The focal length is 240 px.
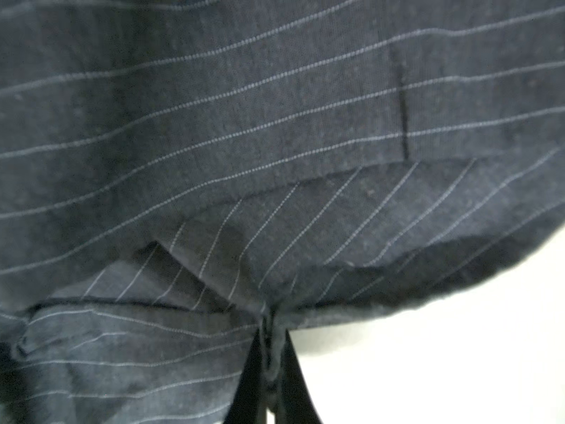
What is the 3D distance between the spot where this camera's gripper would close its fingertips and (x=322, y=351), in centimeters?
2.3

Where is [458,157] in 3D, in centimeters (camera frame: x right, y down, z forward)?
(4.9, -1.4, 6.8)

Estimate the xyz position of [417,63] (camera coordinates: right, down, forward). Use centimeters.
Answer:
(3.7, -3.8, 6.5)

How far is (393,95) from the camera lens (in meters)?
0.068

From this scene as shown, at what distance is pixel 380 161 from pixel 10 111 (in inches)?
3.72

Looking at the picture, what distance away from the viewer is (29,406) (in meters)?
0.096

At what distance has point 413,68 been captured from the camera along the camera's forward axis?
0.216 feet

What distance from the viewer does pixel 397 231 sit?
80 mm

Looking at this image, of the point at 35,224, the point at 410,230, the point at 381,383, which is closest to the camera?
the point at 35,224

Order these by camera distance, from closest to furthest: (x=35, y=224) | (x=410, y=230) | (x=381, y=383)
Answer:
(x=35, y=224) → (x=410, y=230) → (x=381, y=383)

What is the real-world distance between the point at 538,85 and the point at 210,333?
12.5 centimetres

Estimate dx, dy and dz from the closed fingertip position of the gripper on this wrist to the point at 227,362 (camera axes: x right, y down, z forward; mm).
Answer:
(-17, 8, 1)

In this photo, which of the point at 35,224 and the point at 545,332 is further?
the point at 545,332

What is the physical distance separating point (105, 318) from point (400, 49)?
0.128m

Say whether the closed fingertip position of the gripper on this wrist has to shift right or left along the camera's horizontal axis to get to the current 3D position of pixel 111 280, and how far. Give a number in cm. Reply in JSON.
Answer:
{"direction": "left", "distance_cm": 5.7}

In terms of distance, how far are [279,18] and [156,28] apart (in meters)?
0.033

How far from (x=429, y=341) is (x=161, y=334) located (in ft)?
0.334

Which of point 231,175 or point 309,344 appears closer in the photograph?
point 231,175

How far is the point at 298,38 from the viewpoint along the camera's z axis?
2.55 inches

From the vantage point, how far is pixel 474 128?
6.7 centimetres

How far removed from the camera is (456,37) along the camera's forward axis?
0.063m

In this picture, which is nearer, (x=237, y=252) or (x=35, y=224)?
(x=35, y=224)

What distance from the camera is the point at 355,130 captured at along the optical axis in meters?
0.071

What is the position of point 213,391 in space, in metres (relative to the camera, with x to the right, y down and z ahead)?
(-0.029, 0.068, 0.097)

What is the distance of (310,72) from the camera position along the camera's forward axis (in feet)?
0.221

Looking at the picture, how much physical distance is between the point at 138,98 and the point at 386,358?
12.1 cm

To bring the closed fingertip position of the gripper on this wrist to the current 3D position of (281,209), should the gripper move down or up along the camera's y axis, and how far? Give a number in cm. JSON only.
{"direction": "up", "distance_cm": 4.9}
